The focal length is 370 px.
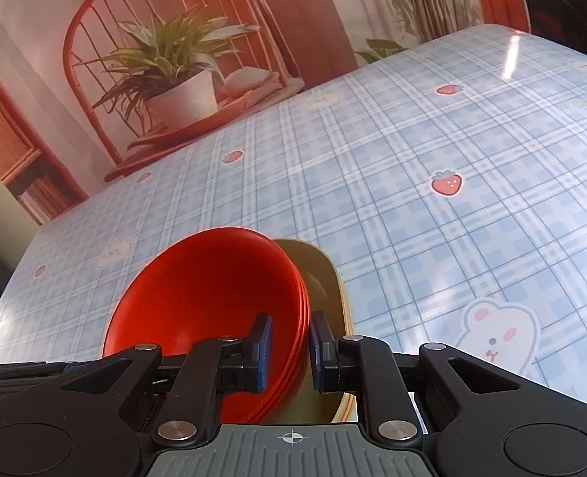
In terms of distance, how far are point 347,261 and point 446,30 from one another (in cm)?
61.5

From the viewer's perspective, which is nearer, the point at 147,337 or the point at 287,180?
the point at 147,337

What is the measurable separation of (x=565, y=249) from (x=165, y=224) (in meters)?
0.394

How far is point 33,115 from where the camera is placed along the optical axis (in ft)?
2.056

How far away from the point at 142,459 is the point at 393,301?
0.660 feet

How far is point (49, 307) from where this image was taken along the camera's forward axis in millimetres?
408

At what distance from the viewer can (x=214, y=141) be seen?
530mm

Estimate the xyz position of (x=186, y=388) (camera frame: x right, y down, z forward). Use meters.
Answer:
(-0.022, 0.031, 0.070)

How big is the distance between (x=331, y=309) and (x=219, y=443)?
0.152 metres

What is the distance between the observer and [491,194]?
0.250 meters

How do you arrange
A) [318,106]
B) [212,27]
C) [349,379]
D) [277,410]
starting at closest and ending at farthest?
[349,379] → [277,410] → [318,106] → [212,27]

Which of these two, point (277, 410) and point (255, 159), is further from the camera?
point (255, 159)

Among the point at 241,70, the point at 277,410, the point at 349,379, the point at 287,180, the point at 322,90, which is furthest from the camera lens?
the point at 241,70

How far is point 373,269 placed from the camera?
254 mm

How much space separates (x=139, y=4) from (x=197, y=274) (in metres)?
0.593

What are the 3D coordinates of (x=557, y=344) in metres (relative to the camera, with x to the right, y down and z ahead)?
(0.143, 0.058, 0.160)

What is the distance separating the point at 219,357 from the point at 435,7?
746mm

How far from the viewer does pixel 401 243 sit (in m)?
0.258

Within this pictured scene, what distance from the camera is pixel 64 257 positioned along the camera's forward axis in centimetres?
48.6

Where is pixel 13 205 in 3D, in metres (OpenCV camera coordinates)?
(-1.049, -0.118, 1.119)

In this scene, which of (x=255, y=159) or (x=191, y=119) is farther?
(x=191, y=119)

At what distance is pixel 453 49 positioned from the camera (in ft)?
1.454

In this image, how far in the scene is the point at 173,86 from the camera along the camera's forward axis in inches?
25.49
